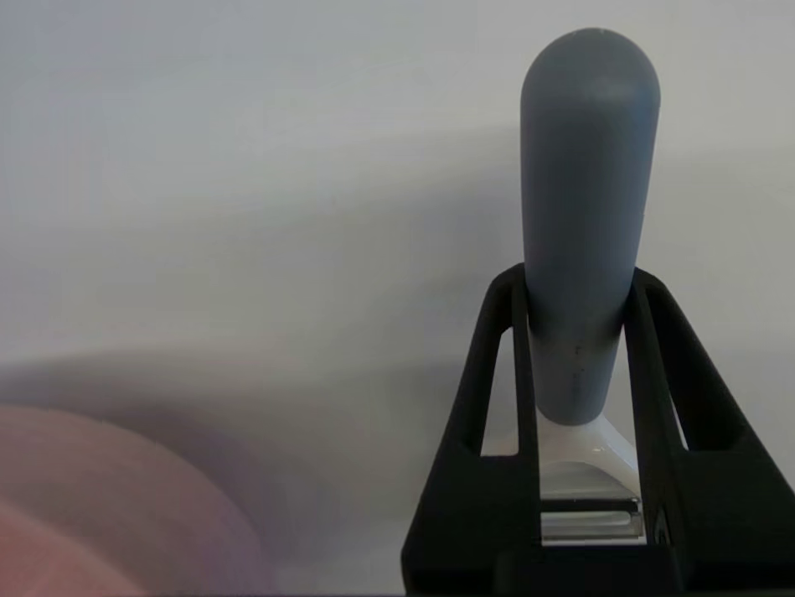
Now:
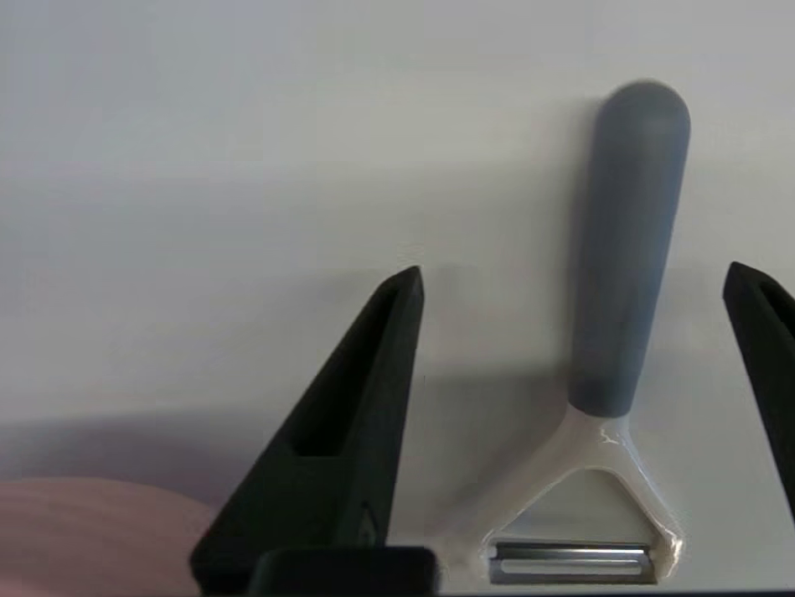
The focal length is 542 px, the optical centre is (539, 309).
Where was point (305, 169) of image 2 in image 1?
[219, 102]
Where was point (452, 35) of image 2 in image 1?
out of view
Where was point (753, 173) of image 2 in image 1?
[667, 83]
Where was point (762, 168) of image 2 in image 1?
[677, 78]
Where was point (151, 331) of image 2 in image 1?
[81, 271]
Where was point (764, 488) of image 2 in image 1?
hidden
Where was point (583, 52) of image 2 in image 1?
out of view
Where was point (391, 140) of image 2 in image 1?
[302, 68]
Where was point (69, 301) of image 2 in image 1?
out of view
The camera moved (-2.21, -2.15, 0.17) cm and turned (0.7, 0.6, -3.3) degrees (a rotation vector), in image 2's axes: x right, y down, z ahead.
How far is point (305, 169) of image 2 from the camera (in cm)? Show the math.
Same point in image 1: (219, 102)
Lens distortion: small
With the camera's turn undone = (219, 102) rotated by (-0.7, -0.6, 3.3) degrees = (225, 90)
Disparity in x = 225 - 305 = -80 px
Pixels from centre = 225 - 539 = -314 px
Depth = (focal length * move right - pixels from centre * move ahead) / disparity = (542 * (-2.21) - (-314) * 0.17) / (-80) = (-1197.82 - (-53.38)) / (-80) = -1144.44 / (-80) = 14.3 cm
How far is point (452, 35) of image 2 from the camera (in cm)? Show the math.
Same point in image 1: out of view, so can't triangulate
Depth: about 13.8 cm
